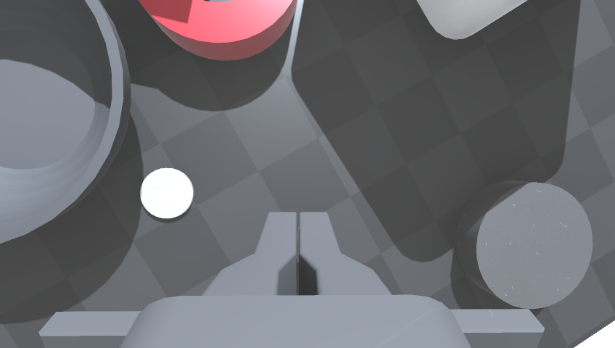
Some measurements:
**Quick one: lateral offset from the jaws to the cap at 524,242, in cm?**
Best guess: 8.8 centimeters to the right.

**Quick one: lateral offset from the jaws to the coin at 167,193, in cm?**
Best guess: 4.9 centimeters to the left.

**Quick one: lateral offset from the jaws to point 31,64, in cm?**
Best guess: 9.3 centimeters to the left.

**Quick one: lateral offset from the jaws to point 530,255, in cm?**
Best guess: 9.1 centimeters to the right.

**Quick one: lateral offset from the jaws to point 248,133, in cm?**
Best guess: 1.9 centimeters to the left.

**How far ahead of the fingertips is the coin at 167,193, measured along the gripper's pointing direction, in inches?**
Around 0.6 inches to go.

